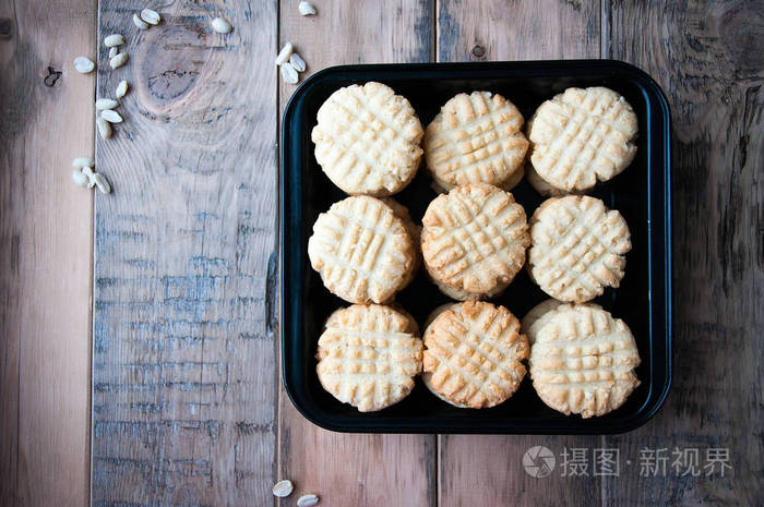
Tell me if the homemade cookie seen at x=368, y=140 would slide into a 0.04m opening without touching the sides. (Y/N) N
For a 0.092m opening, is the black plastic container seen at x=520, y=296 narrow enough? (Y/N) N
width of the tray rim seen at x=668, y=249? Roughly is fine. About 0.20m
